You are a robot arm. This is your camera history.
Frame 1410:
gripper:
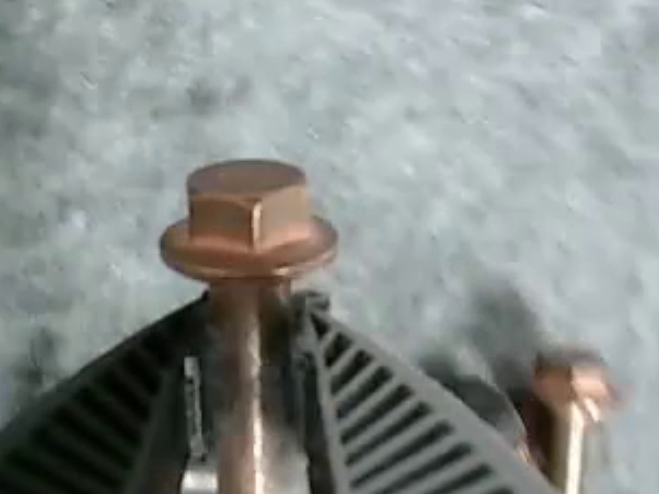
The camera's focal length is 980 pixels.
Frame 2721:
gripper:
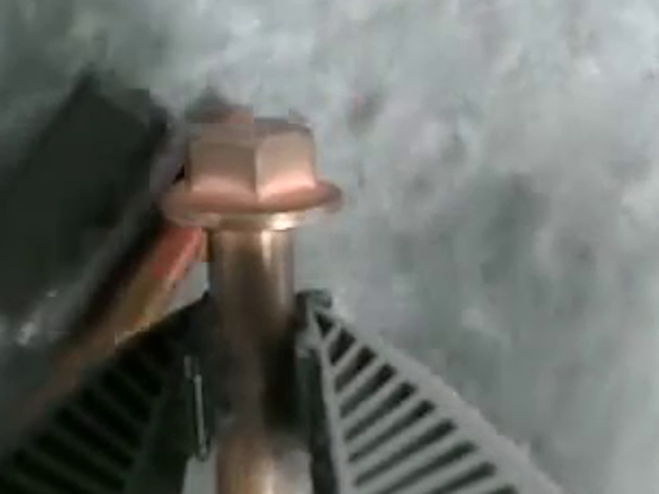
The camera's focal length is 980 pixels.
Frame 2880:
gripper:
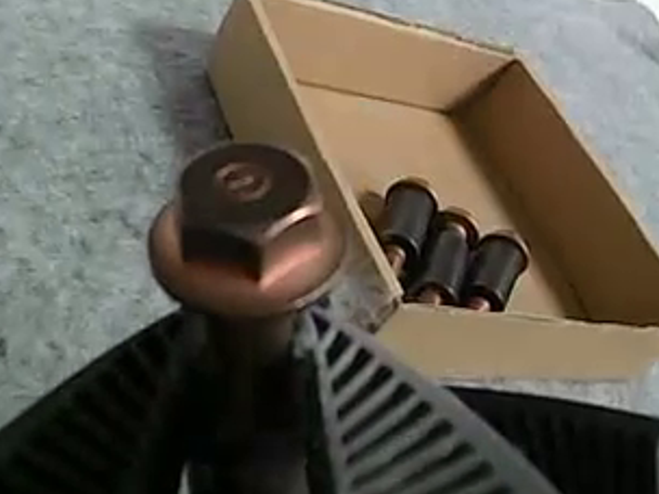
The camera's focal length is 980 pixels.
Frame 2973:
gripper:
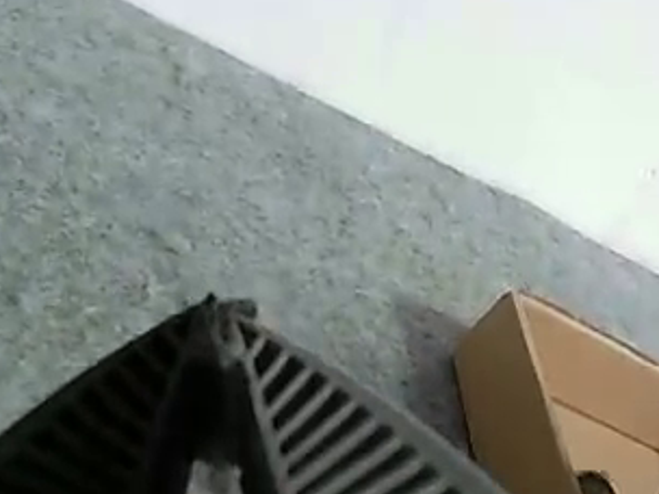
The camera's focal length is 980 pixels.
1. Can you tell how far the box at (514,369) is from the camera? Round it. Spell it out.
thirty-eight centimetres
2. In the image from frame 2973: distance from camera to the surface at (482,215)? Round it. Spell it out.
fifty-four centimetres
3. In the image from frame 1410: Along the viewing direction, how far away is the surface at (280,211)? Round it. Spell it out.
eleven centimetres
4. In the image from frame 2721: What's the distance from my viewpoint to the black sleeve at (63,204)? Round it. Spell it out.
thirteen centimetres
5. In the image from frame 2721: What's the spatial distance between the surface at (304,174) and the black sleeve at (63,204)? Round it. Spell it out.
three centimetres
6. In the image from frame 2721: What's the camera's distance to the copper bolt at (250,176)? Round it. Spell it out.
eleven centimetres
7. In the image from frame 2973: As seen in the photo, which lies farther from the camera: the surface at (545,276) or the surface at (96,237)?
the surface at (545,276)
